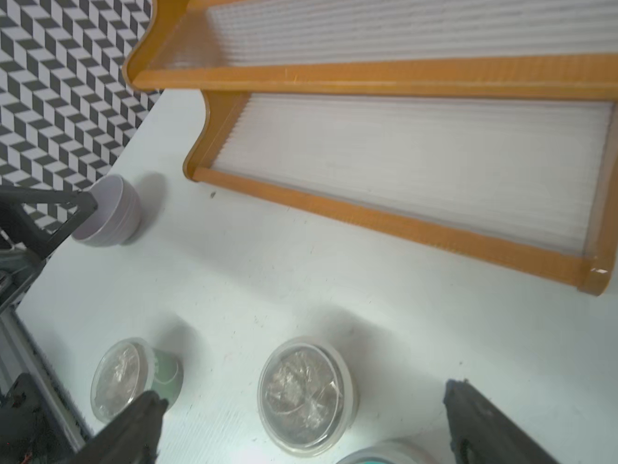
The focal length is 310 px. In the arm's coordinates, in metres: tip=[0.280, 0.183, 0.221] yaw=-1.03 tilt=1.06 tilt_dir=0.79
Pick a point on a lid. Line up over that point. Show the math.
Lid: pixel (124, 379)
Spot straight below the gripper: (393, 415)
Gap right in the picture ≈ -0.260 m
Gap up in the picture ≈ 0.028 m
Picture right, in the arm's axes = (cos(yaw), sin(yaw)) = (cos(-1.03), sin(-1.03)) = (0.515, -0.857)
Picture up, in the arm's axes = (-sin(yaw), cos(yaw)) = (0.857, 0.515)
Move = gap right × picture right + gap up × picture up = -0.260 × (0.515, -0.857) + 0.028 × (0.857, 0.515) = (-0.110, 0.237) m
Goal = tip + move = (0.280, 0.183) + (-0.110, 0.237) = (0.170, 0.420) m
Length of the move = √((-0.110)² + 0.237²) = 0.261 m
Lined up already (within 0.02 m)? 0.261 ≥ 0.02, so no
